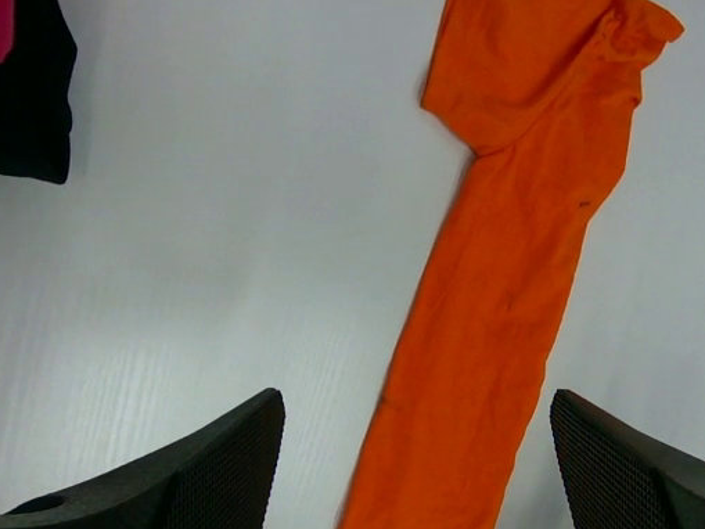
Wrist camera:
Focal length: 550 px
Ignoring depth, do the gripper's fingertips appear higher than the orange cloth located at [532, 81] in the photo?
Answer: No.
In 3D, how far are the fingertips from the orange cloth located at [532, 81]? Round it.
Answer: It measures 13 inches.
